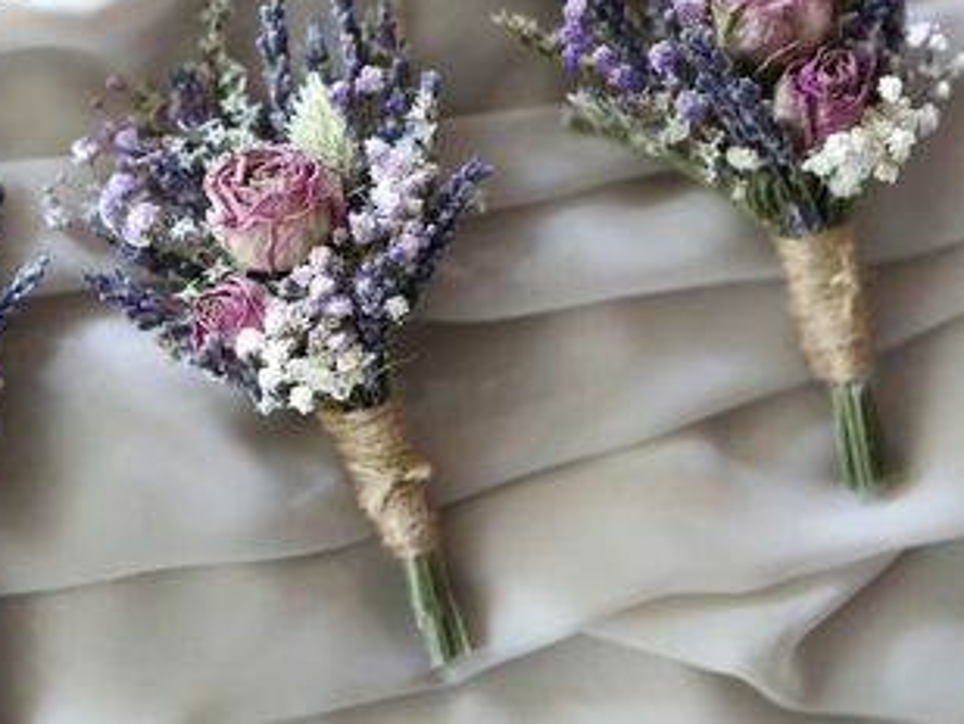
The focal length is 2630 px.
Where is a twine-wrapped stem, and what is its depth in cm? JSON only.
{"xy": [400, 516], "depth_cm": 53.9}
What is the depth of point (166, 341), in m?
0.529
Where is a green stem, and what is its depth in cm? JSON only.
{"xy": [435, 610], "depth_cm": 54.3}
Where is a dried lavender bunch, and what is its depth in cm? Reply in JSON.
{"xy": [291, 235], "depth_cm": 51.5}
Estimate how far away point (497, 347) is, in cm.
55.8
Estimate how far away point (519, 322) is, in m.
0.560
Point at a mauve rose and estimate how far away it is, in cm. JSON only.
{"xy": [272, 204], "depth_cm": 51.0}
